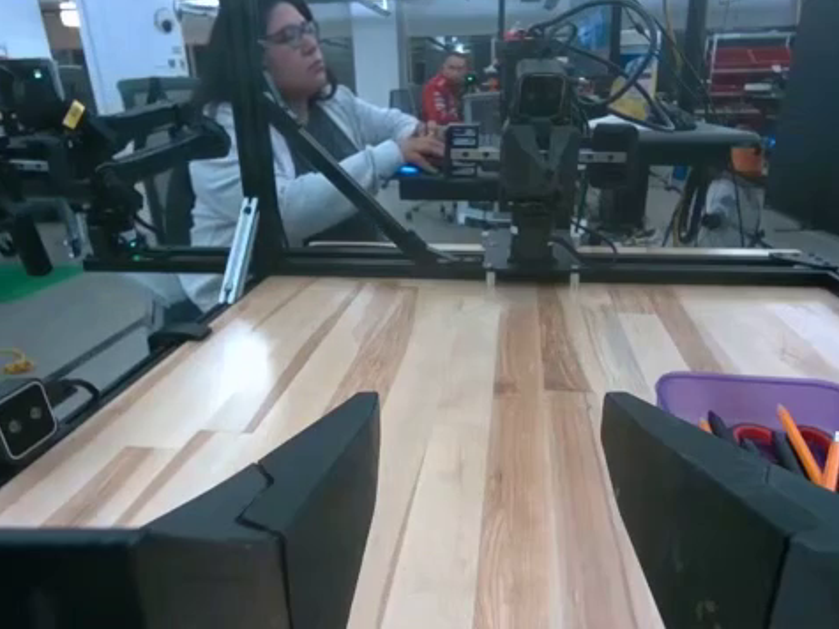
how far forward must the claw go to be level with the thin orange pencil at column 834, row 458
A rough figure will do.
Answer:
About 20 cm along the axis.
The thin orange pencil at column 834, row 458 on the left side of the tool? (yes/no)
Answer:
no
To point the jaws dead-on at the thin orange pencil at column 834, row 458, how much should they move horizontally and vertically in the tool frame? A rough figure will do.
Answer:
Go 23 cm right and 15 cm down.
